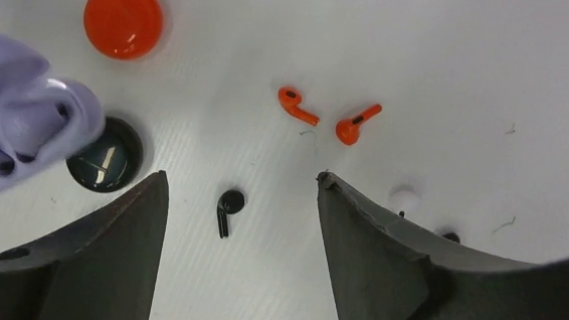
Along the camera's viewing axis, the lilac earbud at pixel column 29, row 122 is 0.101 metres out.
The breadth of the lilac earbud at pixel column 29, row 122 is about 0.015 metres.
